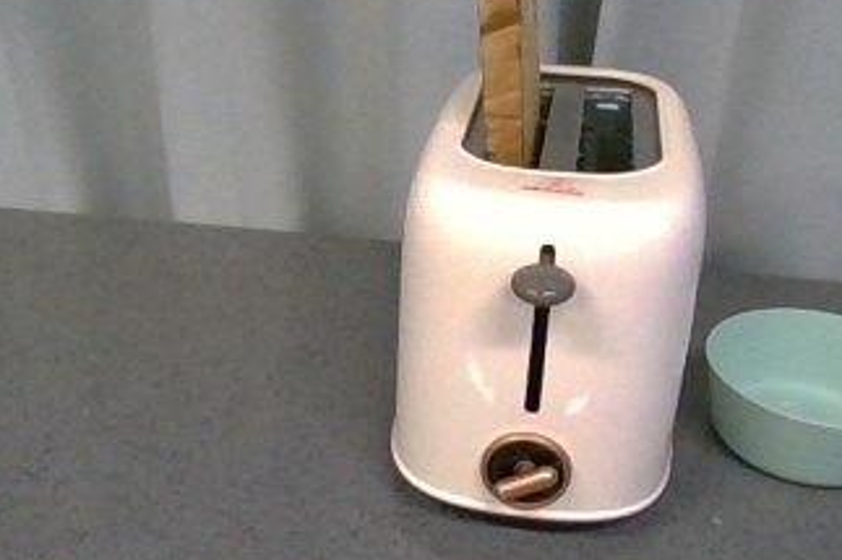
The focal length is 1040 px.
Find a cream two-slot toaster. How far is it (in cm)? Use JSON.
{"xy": [551, 274], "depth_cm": 38.7}
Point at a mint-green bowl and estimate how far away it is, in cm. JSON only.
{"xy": [822, 394], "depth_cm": 58.6}
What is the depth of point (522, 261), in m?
0.405
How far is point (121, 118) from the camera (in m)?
0.772
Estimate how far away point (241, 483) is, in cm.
51.3
